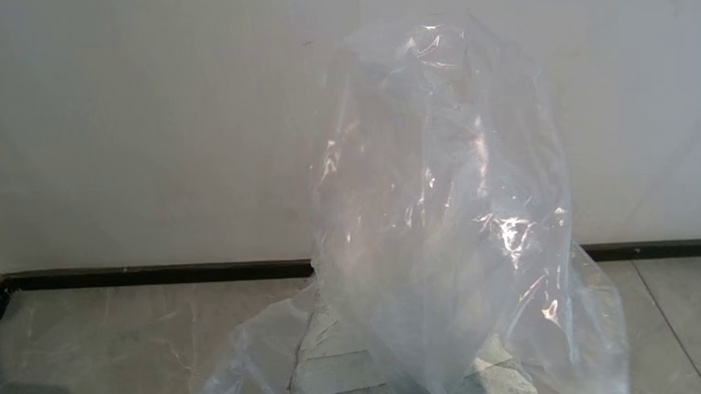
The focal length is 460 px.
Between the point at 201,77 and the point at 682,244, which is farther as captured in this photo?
the point at 682,244

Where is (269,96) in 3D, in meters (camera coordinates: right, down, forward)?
(-0.108, -0.132, 0.612)

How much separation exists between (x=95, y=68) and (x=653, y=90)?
2.452 feet

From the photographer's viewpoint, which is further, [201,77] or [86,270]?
[86,270]

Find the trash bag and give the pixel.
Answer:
(438, 191)

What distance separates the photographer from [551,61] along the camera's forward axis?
608 mm

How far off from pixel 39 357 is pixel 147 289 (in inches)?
7.83

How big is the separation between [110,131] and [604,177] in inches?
30.28

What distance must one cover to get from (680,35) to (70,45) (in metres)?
0.757

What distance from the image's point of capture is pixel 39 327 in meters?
0.799

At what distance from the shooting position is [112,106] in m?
0.604

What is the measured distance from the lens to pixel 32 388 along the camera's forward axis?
2.373 ft

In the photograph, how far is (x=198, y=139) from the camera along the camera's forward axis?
651mm

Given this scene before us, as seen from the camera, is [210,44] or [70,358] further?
[70,358]

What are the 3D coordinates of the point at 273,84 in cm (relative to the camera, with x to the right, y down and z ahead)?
(-10.1, -14.5, 60.1)

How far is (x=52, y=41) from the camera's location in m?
0.537

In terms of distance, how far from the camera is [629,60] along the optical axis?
2.019 feet

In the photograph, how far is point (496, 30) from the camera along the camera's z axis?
1.880ft
